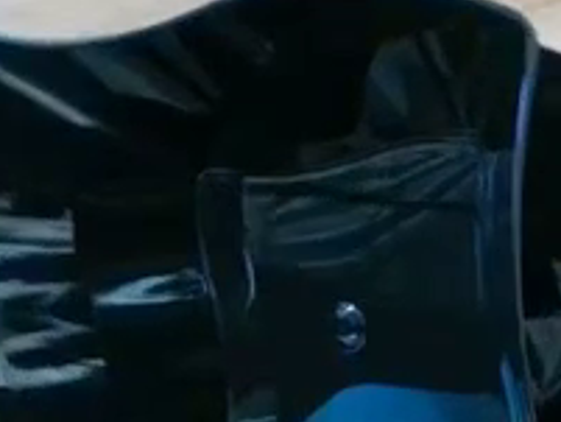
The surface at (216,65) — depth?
around 12.9 cm
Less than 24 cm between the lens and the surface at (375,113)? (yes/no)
yes
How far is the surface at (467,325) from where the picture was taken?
around 12.3 cm
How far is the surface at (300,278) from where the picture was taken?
around 13.4 cm
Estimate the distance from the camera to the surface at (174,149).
around 13.7 cm
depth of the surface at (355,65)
around 12.4 cm
